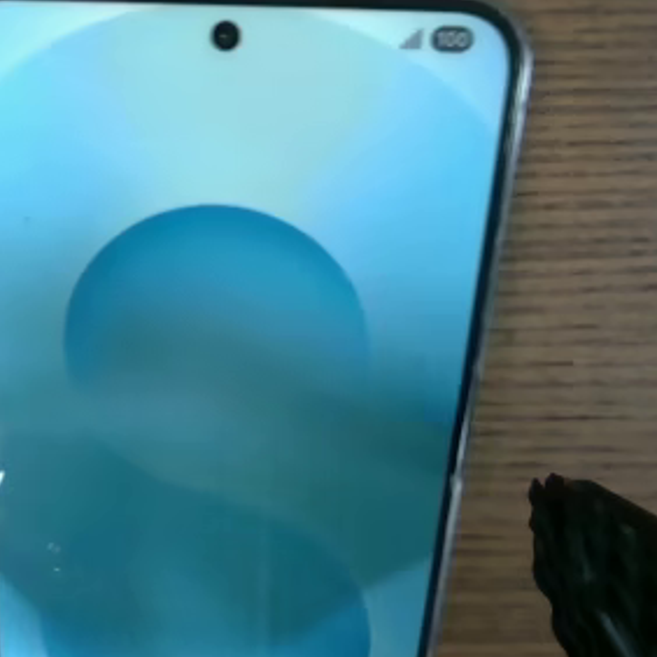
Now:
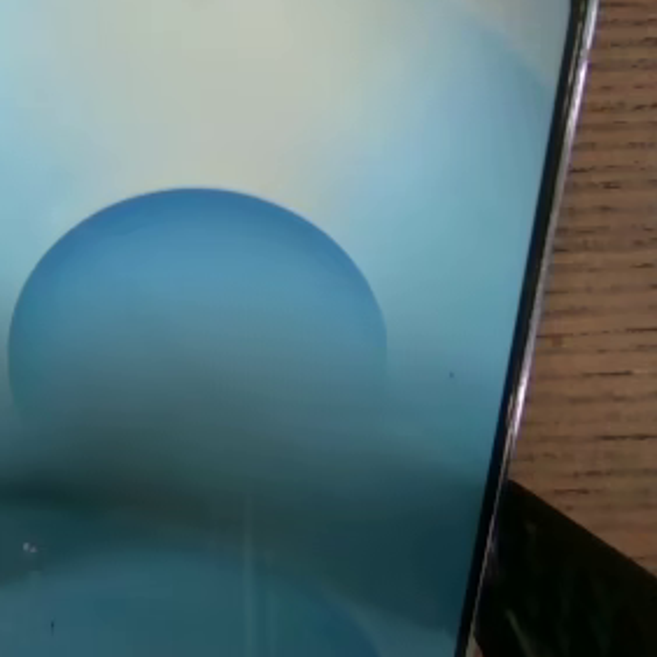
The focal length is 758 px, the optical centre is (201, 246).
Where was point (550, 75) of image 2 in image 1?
[495, 120]
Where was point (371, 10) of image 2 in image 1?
[347, 68]
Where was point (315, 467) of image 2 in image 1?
[305, 433]
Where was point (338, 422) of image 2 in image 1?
[324, 396]
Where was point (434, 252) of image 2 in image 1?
[400, 258]
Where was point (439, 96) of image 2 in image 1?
[401, 135]
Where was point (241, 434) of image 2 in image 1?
[244, 404]
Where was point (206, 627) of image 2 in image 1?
[214, 568]
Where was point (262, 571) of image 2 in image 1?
[260, 521]
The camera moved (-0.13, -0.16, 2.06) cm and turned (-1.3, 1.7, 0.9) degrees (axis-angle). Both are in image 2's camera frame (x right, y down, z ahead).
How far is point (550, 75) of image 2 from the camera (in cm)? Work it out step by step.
Same point in image 1: (495, 120)
Lens distortion: small
Corrected for the turn = (495, 120) rotated by (1.3, -1.7, -0.9) degrees = (468, 99)
Shift in x = 468 - 550 = -82 px
Pixels from centre = 468 - 201 = 267 px
Depth = (focal length * move right - pixels from centre * move ahead) / shift = (758 * (-0.13) - 267 * 2.06) / (-82) = (-98.54 - 550.02) / (-82) = -648.56 / (-82) = 7.9 cm
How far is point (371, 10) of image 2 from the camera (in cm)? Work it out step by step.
Same point in image 1: (347, 68)
Lens distortion: small
Corrected for the turn = (347, 68) rotated by (1.3, -1.7, -0.9) degrees = (322, 49)
Shift in x = 322 - 371 = -49 px
Pixels from centre = 322 - 201 = 121 px
Depth = (focal length * move right - pixels from centre * move ahead) / shift = (758 * (-0.13) - 121 * 2.06) / (-49) = (-98.54 - 249.26) / (-49) = -347.8 / (-49) = 7.1 cm
